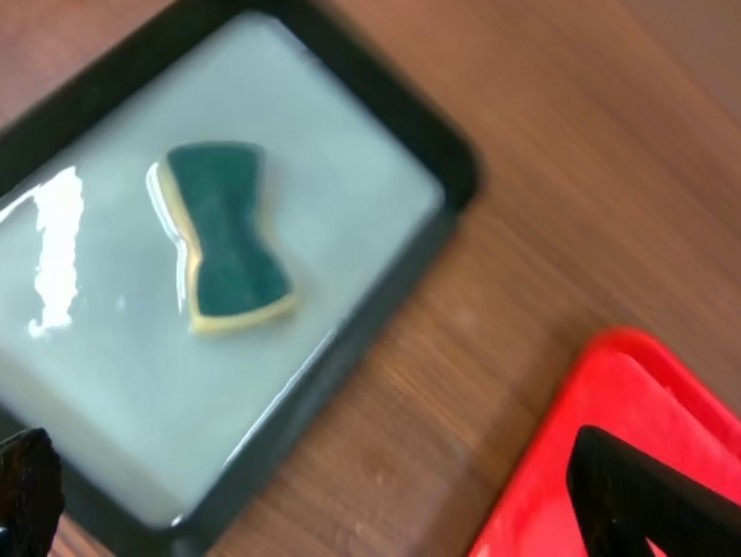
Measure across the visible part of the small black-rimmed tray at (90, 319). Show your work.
Actual size ≈ 20.1 cm
Edge pixels: (24, 117), (339, 384)
Size in pixels = √((339 - 24)² + (384 - 117)²) = 413 px
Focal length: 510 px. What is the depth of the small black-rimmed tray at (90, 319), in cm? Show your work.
Depth = focal length · actual size / size in pixels = 510 · 20.1 / 413 = 24.8 cm
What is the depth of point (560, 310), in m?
0.336
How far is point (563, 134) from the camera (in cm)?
37.1
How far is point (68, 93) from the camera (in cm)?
23.8
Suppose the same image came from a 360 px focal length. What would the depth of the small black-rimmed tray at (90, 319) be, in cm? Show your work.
Depth = focal length · actual size / size in pixels = 360 · 20.1 / 413 = 17.5 cm
